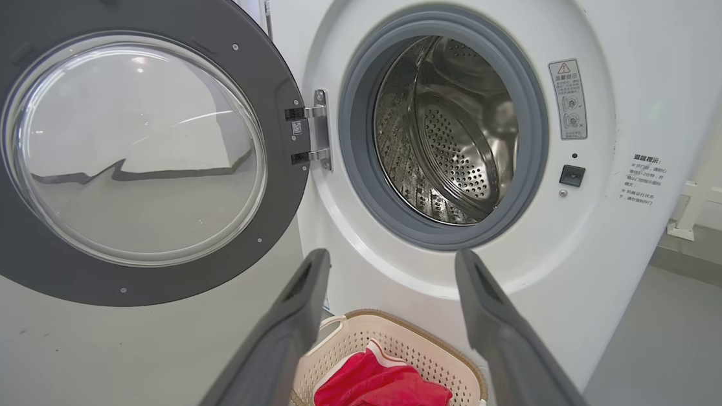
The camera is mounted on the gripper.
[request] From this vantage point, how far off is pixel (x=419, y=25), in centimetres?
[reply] 38.8 centimetres.
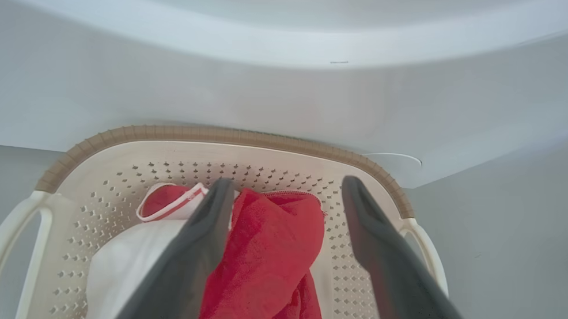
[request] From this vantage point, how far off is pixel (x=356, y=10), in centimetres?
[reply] 14.1 centimetres.
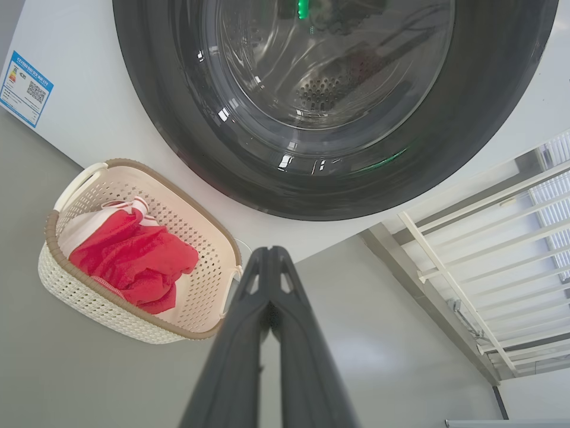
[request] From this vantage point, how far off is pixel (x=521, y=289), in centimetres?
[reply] 173.1 centimetres.
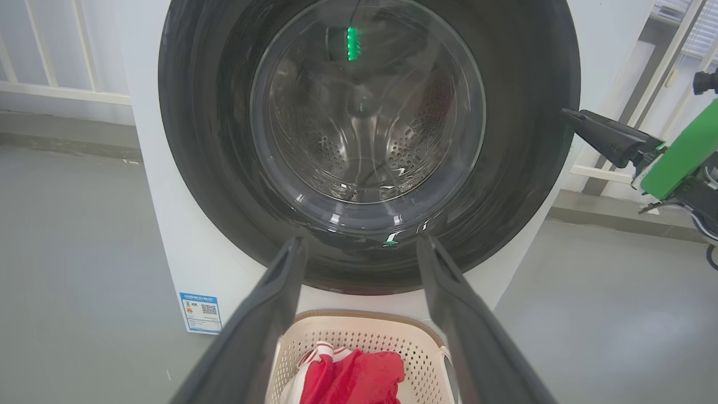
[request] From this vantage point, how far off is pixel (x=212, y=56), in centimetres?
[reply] 30.0 centimetres.
